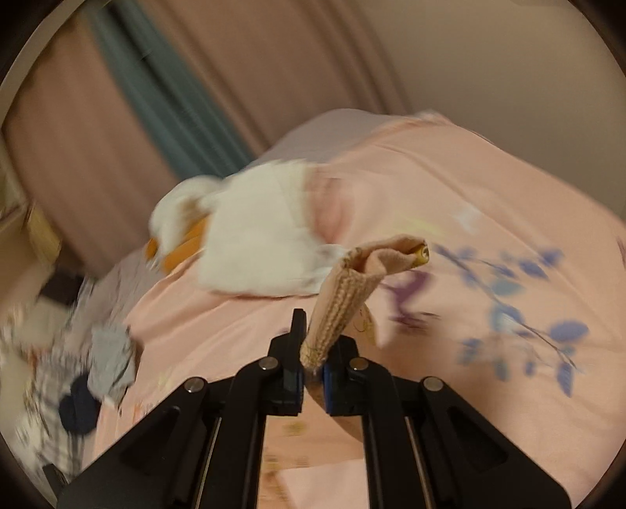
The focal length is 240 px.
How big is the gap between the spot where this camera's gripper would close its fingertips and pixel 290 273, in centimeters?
24.2

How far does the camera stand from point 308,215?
368mm

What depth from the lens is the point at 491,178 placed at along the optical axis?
1.062 ft

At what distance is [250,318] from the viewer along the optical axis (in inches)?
16.33

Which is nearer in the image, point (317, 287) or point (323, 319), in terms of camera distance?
point (323, 319)

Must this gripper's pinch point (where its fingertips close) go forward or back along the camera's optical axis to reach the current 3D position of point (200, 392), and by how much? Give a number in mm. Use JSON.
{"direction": "back", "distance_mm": 67}

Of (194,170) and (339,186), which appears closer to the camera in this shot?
(339,186)

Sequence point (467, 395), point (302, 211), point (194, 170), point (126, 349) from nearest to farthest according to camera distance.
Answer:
1. point (467, 395)
2. point (302, 211)
3. point (126, 349)
4. point (194, 170)

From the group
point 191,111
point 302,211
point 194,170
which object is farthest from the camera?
point 194,170

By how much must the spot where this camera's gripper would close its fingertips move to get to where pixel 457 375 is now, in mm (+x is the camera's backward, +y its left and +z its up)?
(-61, -143, -83)

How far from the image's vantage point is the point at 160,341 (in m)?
0.53

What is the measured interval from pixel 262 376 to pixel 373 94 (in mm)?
1367

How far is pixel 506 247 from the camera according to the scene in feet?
0.81

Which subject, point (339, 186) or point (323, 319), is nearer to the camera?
point (323, 319)

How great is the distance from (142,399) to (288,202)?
578 millimetres

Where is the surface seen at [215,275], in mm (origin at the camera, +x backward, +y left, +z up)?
(-429, 189, -34)

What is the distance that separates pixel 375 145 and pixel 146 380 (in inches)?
32.02

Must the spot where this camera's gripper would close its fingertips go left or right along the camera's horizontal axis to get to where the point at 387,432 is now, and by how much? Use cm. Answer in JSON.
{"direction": "right", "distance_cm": 1.8}

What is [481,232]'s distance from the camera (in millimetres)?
285

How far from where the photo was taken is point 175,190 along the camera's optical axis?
640mm

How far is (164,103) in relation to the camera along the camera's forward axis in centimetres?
80.8

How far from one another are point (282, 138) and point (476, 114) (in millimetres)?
864

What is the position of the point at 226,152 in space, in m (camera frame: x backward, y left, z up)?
(-1.038, 0.433, 0.512)

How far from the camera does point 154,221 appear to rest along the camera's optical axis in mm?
735

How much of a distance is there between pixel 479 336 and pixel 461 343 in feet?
0.07

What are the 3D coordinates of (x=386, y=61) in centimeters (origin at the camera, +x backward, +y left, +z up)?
(-92.7, -38.5, 104.9)

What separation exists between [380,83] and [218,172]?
0.97m
